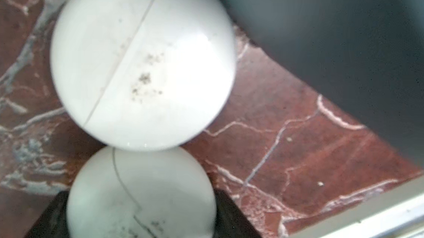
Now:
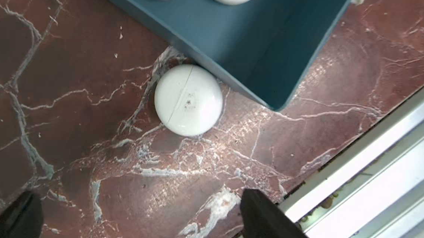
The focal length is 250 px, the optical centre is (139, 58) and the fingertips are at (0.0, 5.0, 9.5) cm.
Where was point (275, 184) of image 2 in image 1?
[273, 223]
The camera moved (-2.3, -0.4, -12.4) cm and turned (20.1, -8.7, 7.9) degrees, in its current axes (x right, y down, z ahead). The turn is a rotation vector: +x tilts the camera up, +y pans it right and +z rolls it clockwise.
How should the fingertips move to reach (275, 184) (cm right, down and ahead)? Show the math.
Same point in image 1: (273, 223)
Lens distortion: small
Corrected for the turn = (273, 223) rotated by (-20.1, 8.7, -7.9) degrees = (444, 399)
Shift in y = 399 - 184 = 215 px
Pixels from centre = 399 - 58 = 341 px
Depth = (focal length * move down - pixels from centre * move ahead) / shift = (250 * (-0.4) - 341 * (-12.4)) / 215 = (-100 - (-4228.4)) / 215 = 4128.4 / 215 = 19.2 cm
Right of the camera ~ 10.4 cm
Down from the camera ~ 9.1 cm
From the fingertips = (right, down, depth) - fingertips = (10.4, 9.1, 19.2) - (0.0, 5.0, 9.5) = (10.4, 4.1, 9.7) cm
Between the fingers? no
